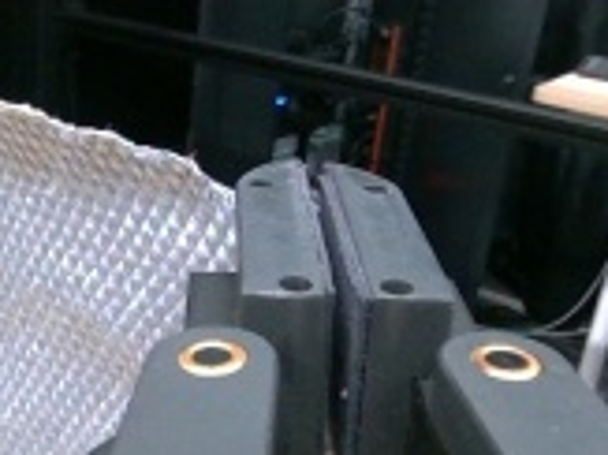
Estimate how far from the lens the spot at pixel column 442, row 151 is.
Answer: 186.6 cm.
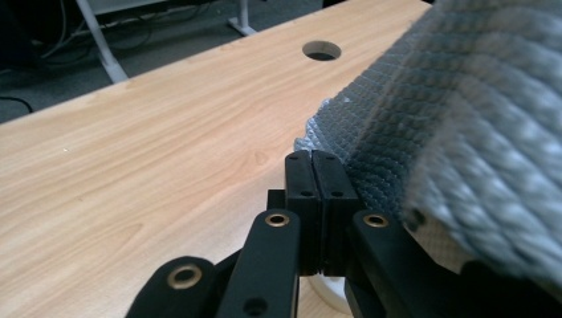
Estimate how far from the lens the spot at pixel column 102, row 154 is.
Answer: 24.6 cm.
